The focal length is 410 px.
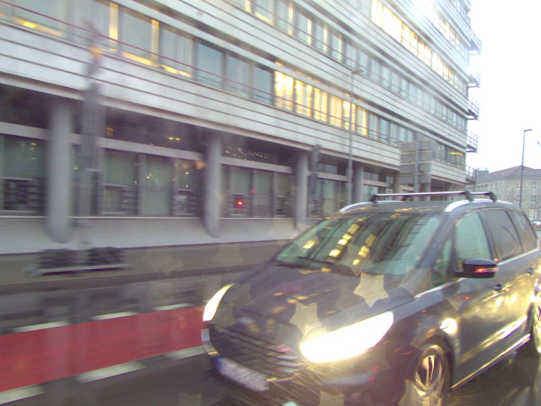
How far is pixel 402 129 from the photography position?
93.1 ft

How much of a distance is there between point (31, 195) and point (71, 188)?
3.99 ft

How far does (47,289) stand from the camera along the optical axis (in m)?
7.83

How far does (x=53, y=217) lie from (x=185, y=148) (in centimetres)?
589

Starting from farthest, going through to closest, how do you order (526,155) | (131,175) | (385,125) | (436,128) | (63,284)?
1. (526,155)
2. (436,128)
3. (385,125)
4. (131,175)
5. (63,284)

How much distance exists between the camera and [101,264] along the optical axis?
30.3 feet

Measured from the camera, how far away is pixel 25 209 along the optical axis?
10953 millimetres

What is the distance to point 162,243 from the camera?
44.2 ft

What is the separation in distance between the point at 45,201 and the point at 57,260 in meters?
3.67

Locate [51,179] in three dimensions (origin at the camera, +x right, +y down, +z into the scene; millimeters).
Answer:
(-6150, -634, 10899)

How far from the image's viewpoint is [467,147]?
4518 centimetres

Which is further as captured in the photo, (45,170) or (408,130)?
(408,130)

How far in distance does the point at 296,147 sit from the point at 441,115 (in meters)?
20.4

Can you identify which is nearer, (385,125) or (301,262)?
(301,262)

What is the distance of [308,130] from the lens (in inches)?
774

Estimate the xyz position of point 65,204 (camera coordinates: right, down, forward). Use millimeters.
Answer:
(-5822, 19, 11067)

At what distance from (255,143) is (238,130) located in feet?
8.79

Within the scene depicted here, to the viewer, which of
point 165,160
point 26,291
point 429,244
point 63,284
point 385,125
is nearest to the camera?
point 429,244

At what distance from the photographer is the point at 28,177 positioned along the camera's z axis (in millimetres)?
11062

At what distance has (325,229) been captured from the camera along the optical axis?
470 cm

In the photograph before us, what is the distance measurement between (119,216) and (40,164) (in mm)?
2834

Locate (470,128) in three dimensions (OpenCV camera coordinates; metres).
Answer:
(18.80, -6.81, 41.05)

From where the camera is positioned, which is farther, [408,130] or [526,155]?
[526,155]
